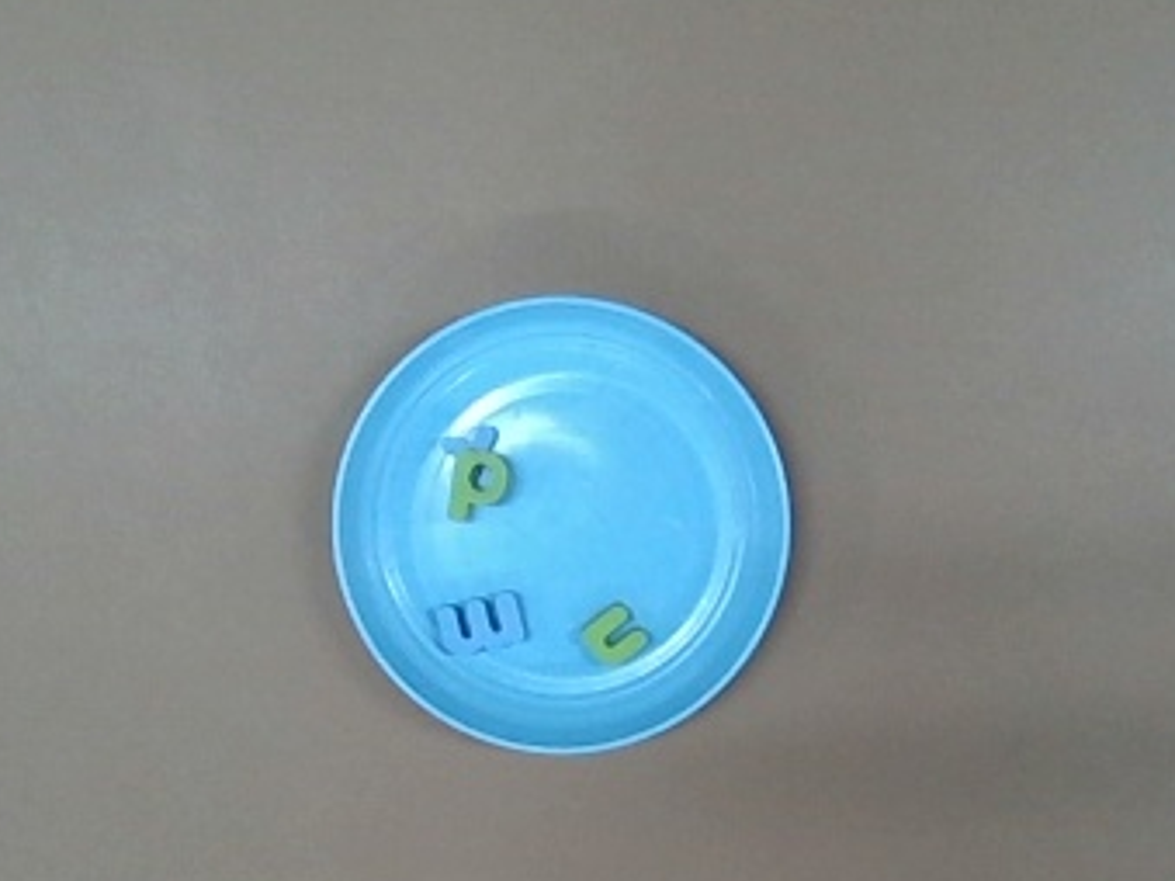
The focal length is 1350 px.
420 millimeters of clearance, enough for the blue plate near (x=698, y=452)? yes
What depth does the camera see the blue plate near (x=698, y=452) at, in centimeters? It's roughly 60.2 centimeters from the lens.
